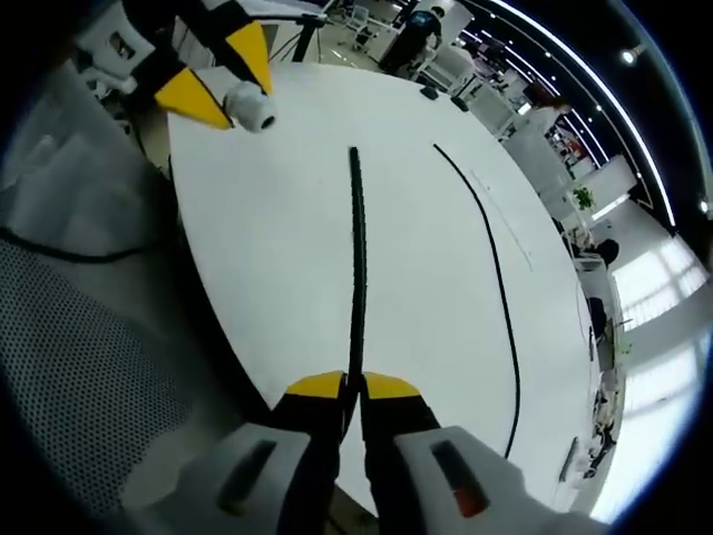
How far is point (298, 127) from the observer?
0.969 feet

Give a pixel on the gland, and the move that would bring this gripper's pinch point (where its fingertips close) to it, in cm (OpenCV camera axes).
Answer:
(247, 108), offset (-5.4, -13.7, -4.3)

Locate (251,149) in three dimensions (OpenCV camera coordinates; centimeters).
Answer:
(-13.1, -15.1, 24.6)

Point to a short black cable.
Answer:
(357, 256)

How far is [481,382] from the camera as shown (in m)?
0.261

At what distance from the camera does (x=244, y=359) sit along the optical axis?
0.168m

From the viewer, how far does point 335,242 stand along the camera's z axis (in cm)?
24.8

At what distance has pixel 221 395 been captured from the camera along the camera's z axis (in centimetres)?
15.1

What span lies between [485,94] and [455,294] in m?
2.368

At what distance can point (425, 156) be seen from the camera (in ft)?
1.334

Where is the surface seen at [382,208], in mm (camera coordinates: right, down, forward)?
(34, -79, 297)

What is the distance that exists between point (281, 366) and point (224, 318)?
0.206 feet

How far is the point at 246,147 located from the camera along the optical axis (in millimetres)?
245

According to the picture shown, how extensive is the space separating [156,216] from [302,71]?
0.451m

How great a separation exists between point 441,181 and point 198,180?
1.275ft

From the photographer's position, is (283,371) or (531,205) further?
(531,205)

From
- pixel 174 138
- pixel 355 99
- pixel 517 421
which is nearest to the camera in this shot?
pixel 174 138

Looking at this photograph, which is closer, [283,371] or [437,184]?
[283,371]

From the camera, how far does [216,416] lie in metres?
0.141
